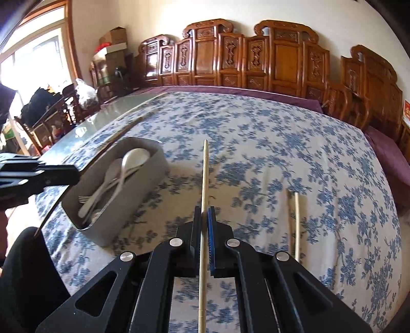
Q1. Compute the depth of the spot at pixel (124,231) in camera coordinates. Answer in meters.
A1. Approximately 0.209 m.

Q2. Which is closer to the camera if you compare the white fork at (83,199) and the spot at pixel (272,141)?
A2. The white fork at (83,199) is the nearer one.

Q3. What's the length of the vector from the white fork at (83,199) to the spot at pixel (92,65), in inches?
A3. I get 83.6 in.

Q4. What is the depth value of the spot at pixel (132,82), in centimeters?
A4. Maybe 164.4 cm.

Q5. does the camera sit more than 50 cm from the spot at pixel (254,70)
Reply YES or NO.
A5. YES

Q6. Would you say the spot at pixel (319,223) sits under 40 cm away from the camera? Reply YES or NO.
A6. YES

